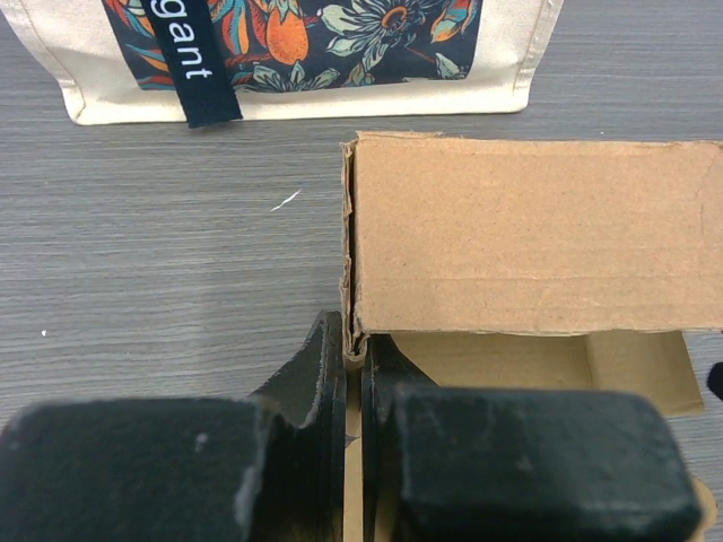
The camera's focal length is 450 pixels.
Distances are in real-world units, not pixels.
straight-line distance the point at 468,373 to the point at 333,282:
106 millimetres.
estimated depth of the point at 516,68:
330 millimetres.
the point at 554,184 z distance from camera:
110 millimetres.
